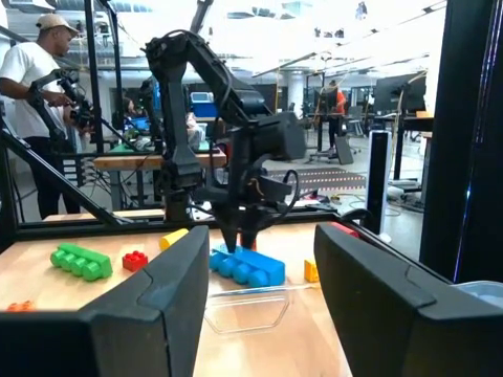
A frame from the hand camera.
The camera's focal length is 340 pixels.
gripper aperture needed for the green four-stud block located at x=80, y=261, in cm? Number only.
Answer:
5.0
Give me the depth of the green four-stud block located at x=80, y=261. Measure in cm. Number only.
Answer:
59.1
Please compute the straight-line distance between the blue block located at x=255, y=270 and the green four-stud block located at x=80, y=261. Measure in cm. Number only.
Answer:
31.1
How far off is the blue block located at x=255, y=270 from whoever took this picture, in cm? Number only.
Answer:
51.2
